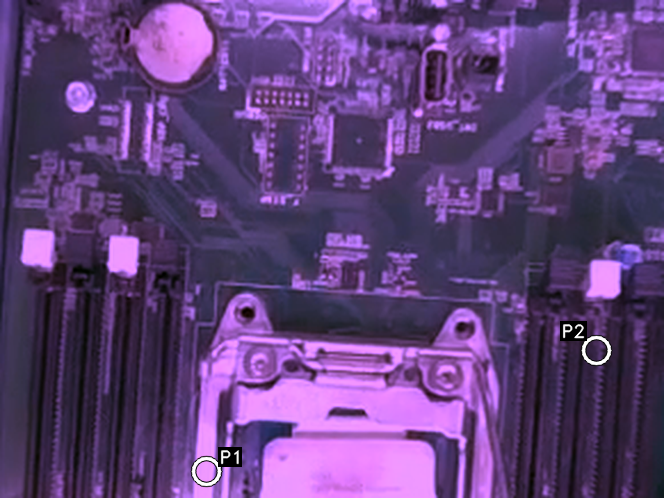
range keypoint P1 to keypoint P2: 0.10 m
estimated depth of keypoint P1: 0.23 m
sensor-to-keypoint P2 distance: 0.23 m
